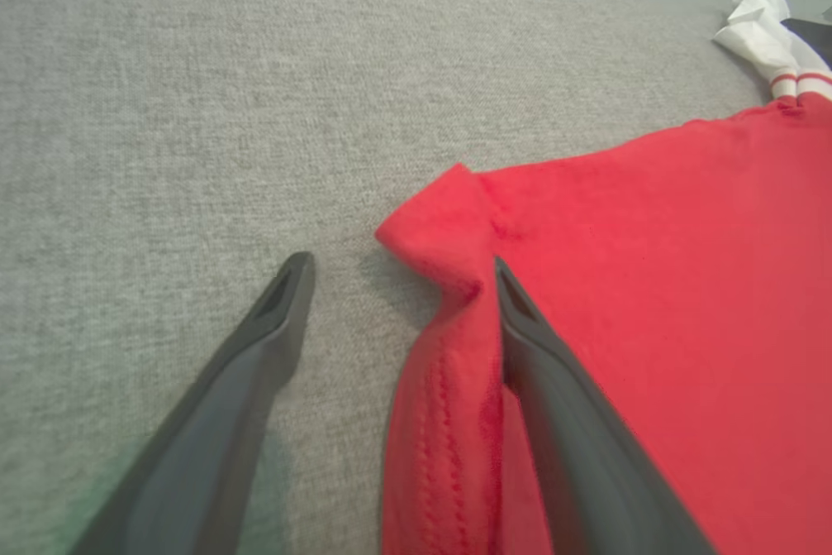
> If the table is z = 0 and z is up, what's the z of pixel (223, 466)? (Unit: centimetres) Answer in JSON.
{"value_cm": 1.8}
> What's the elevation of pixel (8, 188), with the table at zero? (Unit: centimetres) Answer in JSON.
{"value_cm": 0.0}
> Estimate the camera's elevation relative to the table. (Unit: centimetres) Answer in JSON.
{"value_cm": 9.0}
